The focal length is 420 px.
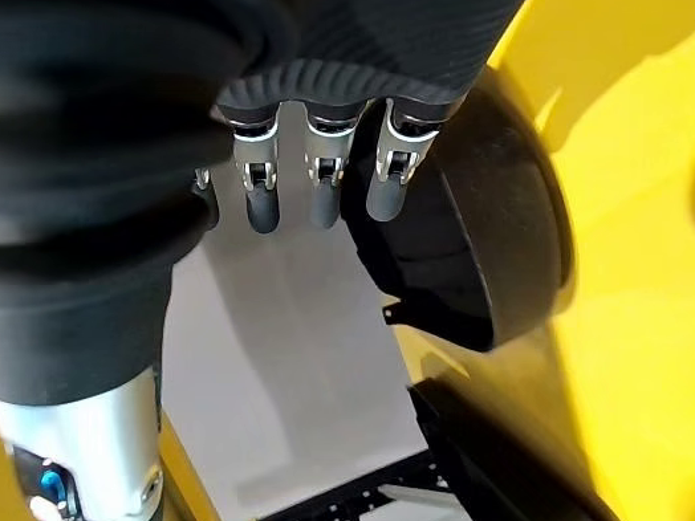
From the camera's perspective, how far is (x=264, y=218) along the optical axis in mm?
187

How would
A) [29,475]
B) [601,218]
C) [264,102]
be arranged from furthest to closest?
[601,218] → [264,102] → [29,475]

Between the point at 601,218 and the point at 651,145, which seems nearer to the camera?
the point at 651,145

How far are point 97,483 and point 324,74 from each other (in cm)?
8.6

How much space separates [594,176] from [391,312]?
7.82 inches

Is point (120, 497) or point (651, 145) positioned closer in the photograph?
point (120, 497)

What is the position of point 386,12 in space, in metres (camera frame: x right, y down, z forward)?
(0.006, -0.039, 0.071)

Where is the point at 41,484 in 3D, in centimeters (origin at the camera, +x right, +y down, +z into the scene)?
(-5.2, 3.8, 6.4)

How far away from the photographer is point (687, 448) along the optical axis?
0.596 feet

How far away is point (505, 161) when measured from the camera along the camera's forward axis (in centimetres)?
19.6

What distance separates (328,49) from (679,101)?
0.392ft

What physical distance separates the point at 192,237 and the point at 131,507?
0.05 metres

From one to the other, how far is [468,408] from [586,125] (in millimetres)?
316

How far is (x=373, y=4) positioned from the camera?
6.8 cm

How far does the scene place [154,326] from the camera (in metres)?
0.06

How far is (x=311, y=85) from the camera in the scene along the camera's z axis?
0.09 m

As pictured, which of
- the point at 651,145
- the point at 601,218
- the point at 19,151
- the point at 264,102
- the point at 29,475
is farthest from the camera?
the point at 601,218

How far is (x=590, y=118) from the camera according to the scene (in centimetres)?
17.2

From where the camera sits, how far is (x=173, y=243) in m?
0.06

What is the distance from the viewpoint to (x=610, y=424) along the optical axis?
22.6 centimetres

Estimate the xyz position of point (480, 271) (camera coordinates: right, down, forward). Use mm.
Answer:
(58, 5, 191)

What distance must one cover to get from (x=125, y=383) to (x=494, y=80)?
21.0 cm

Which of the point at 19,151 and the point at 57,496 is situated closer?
the point at 19,151
